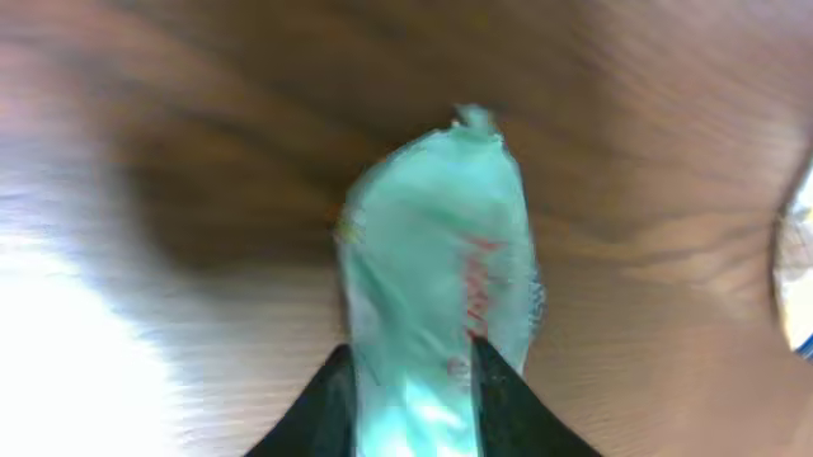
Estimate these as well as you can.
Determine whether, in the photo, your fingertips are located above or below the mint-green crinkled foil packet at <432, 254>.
Below

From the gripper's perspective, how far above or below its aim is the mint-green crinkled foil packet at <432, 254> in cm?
Up by 1.2 cm

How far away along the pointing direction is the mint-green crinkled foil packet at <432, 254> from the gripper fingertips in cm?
Approximately 3.8 cm

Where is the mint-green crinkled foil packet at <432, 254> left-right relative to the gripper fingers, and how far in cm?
Right by 0.9 cm

